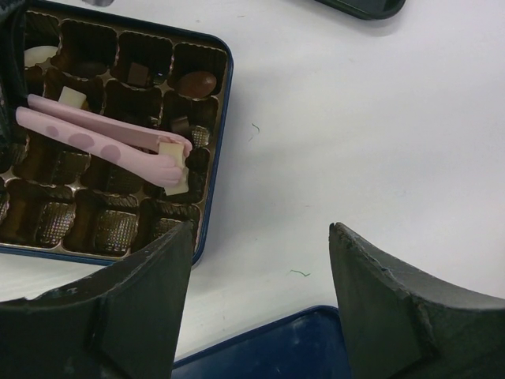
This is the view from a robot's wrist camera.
### Which way in the image, up or down, should the robot move the tray located at 291,349 to put it at the brown gridded liner located at 35,197?
Up

### Along the horizontal axis, is the tray located at 291,349 right of the end effector? True or false?
True

### From the camera's perspective, does the brown gridded liner located at 35,197 sit right or left of the hand?
Left

